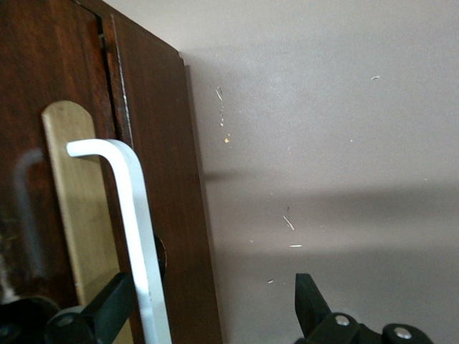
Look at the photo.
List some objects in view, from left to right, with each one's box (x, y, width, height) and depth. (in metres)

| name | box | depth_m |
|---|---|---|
| dark brown wooden cabinet | [0, 0, 222, 344] | 0.183 |
| white metal handle | [67, 139, 104, 205] | 0.128 |

